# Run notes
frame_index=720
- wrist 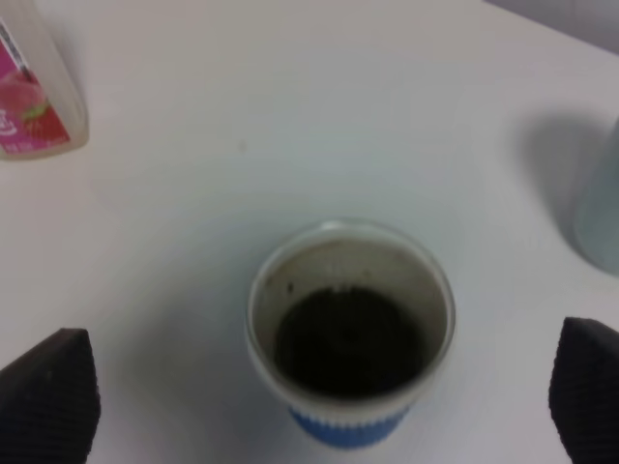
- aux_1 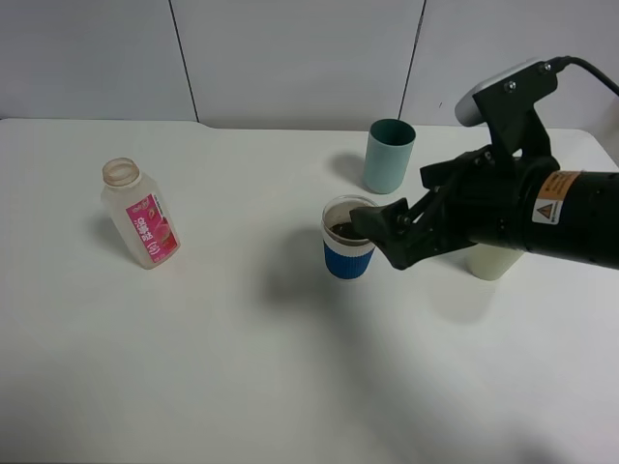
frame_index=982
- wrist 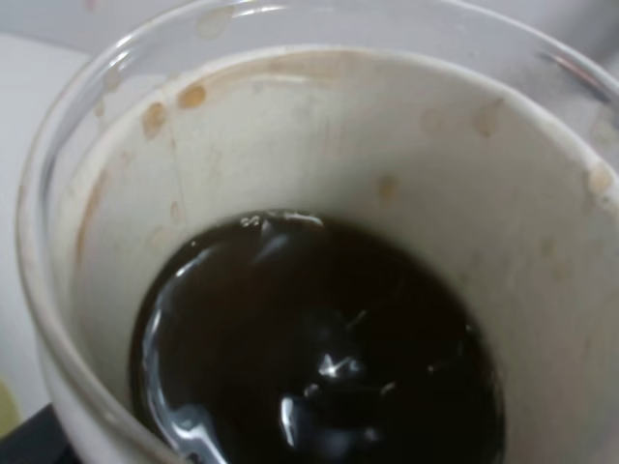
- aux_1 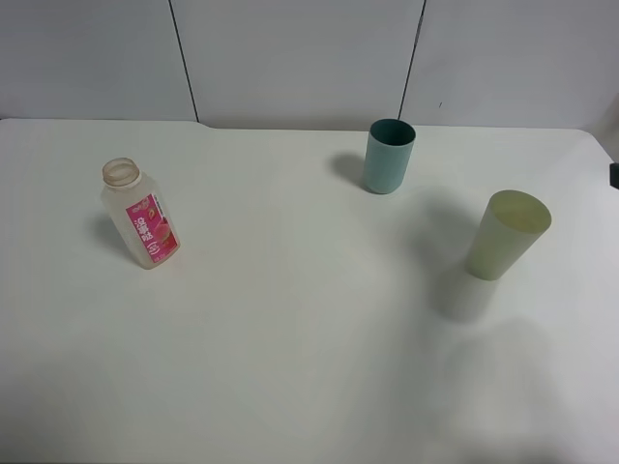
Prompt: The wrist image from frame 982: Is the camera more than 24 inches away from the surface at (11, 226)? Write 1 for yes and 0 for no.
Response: 0

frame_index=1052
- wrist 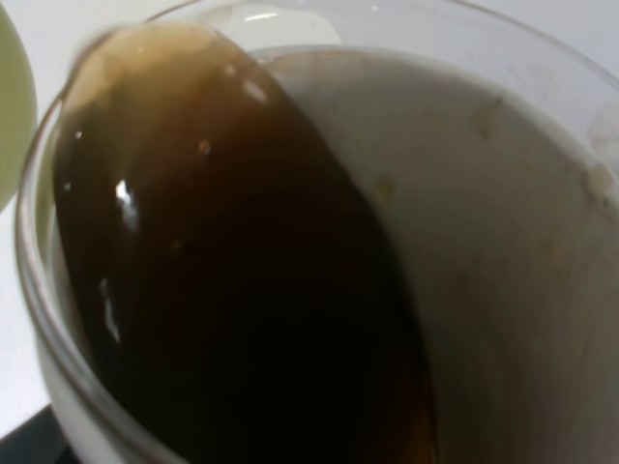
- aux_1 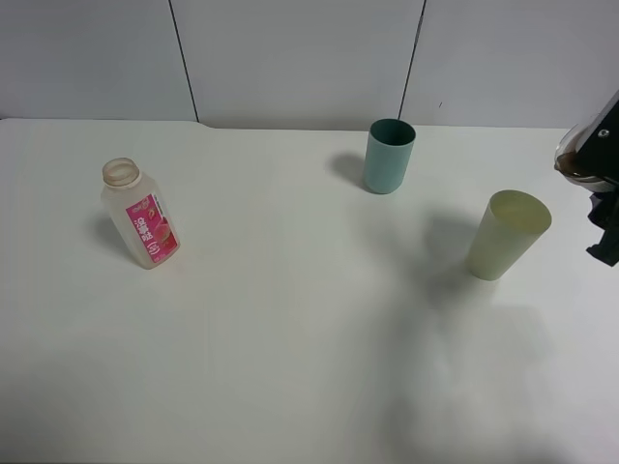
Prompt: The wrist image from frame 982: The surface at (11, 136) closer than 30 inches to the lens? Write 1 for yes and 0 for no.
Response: 1

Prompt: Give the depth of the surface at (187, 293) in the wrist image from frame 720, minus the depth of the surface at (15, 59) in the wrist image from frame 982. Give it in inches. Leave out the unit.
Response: -3.4

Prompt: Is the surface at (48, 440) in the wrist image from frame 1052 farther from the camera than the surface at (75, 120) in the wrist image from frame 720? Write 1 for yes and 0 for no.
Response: 0

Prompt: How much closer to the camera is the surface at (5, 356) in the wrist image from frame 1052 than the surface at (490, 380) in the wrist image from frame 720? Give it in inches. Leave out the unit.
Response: 3.0

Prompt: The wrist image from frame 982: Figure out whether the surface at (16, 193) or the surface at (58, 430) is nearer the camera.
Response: surface at (58, 430)

